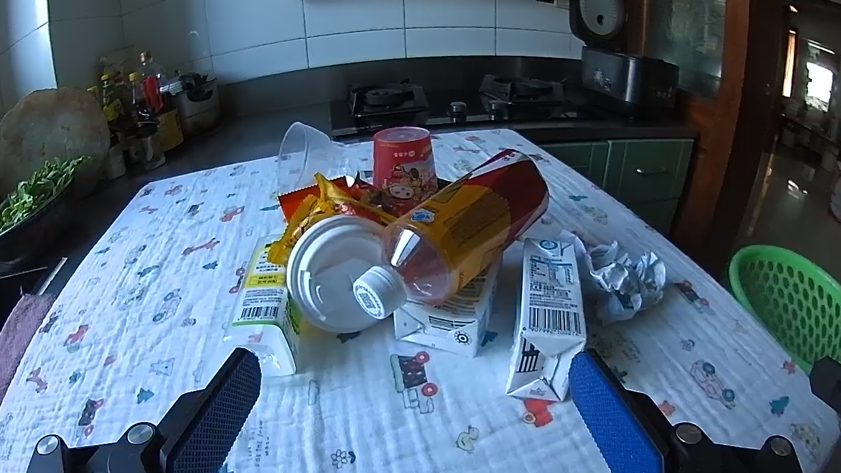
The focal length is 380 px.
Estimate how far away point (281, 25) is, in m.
1.029
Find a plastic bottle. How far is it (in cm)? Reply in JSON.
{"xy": [441, 245], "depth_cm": 23.6}
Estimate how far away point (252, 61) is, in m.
1.069
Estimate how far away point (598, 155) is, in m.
0.915
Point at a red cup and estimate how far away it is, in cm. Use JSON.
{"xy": [403, 150], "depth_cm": 35.2}
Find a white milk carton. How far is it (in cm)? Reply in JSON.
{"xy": [552, 335], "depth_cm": 20.6}
